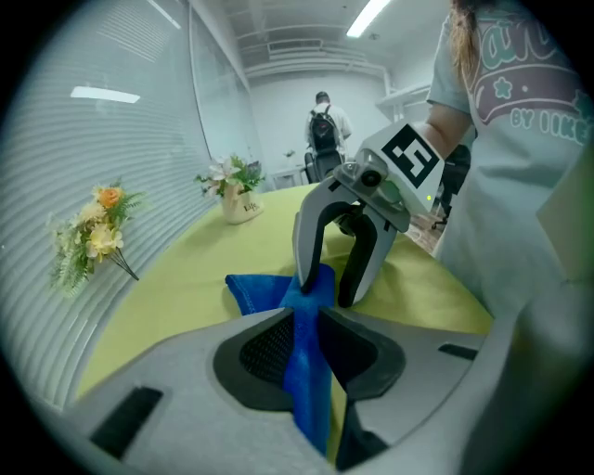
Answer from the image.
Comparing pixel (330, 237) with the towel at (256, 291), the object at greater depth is pixel (330, 237).
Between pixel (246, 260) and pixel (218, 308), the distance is 3.7 inches.
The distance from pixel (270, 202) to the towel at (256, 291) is 16.1 inches.
